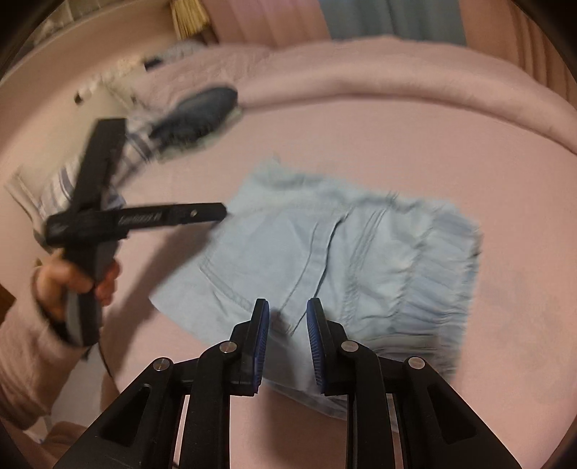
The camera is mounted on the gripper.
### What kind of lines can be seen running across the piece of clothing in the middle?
Stitched seams

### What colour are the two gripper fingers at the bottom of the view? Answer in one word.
Black

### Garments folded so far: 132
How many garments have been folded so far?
So far, 132 garments have been folded.

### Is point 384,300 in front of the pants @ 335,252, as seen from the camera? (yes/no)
yes

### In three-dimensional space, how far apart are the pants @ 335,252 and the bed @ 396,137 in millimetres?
247 mm

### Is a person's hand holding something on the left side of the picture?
Yes, it is.

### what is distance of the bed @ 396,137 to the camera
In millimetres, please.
282 mm

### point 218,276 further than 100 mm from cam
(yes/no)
yes

